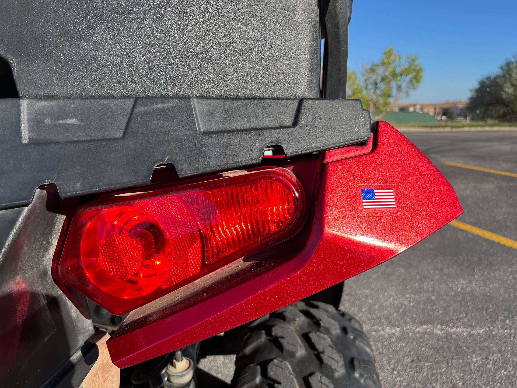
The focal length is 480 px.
(1) What's the physical length of the tail light housing? Tell me briefly.
Solution: close to 250mm
(2) Tell me how far it is between the tail light housing at pixel (x=175, y=234) and the red metallic body panel at pixel (x=322, y=253). Tell me briefly.
Solution: Roughly 145mm.
(3) What's the depth to the tail light housing? Answer in a sentence.
Solution: It's roughly 468mm from the lens.
